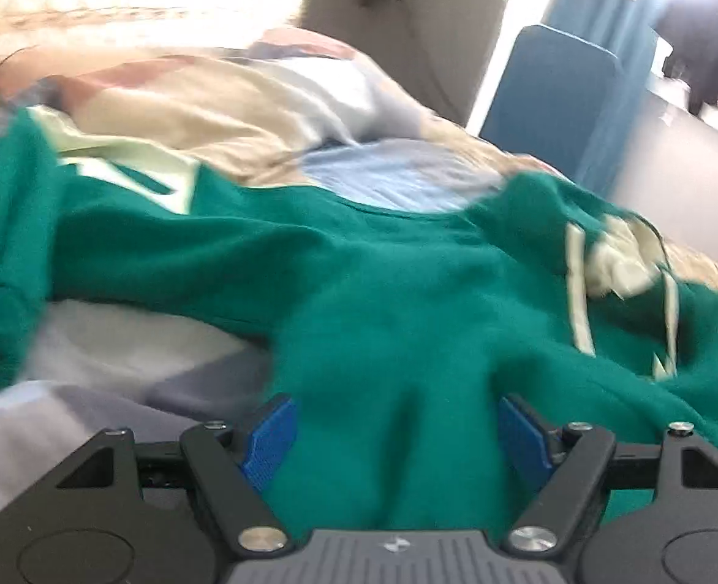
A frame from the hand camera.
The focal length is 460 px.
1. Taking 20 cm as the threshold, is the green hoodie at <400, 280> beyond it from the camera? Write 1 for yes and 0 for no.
1
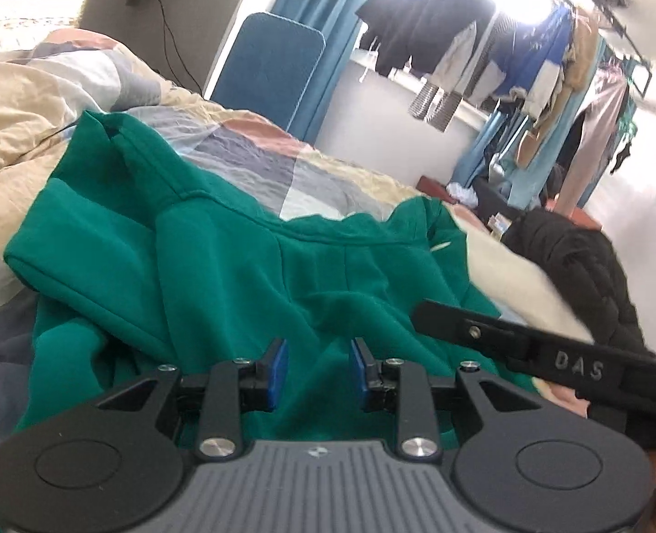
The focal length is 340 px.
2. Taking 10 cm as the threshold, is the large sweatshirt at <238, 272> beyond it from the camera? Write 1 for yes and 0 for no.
1
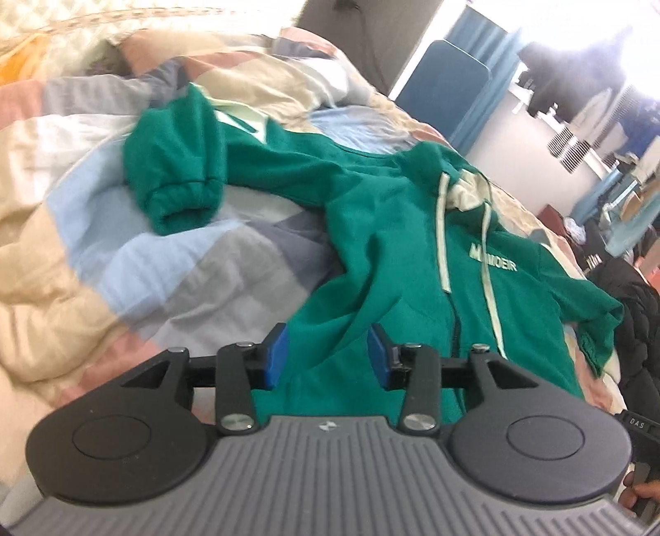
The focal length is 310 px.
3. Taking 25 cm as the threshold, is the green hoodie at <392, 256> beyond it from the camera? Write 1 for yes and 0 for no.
1
